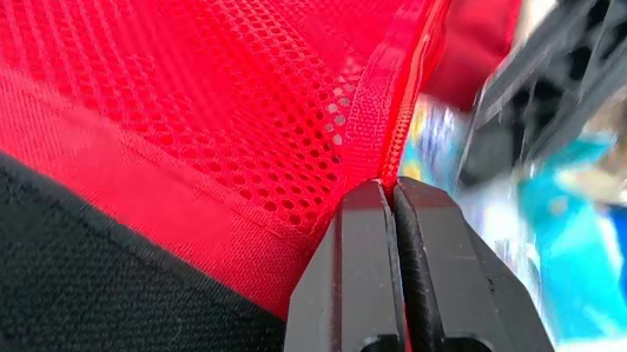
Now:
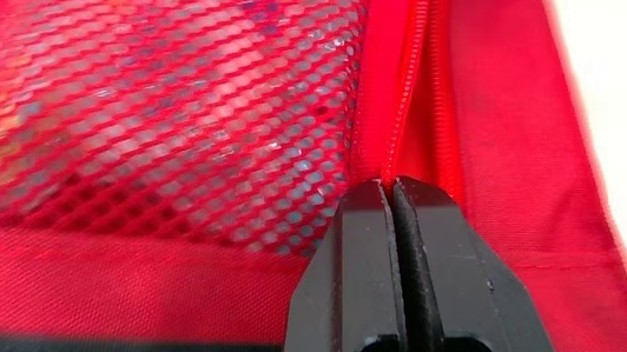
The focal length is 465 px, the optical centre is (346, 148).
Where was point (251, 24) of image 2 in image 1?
hidden
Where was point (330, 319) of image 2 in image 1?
on the gripper
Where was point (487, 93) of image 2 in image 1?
hidden
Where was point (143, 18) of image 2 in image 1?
hidden
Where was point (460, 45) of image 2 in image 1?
hidden
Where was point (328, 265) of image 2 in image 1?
on the gripper
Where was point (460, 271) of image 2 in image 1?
on the gripper
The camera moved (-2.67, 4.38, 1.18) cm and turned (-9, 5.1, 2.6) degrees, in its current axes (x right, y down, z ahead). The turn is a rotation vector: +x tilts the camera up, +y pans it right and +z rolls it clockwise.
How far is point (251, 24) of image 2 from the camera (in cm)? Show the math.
Same point in image 1: hidden, so can't triangulate
Depth ~ 11.5 cm
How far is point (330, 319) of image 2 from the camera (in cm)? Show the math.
Same point in image 1: it moves with the camera, so can't triangulate
Depth ~ 5.8 cm
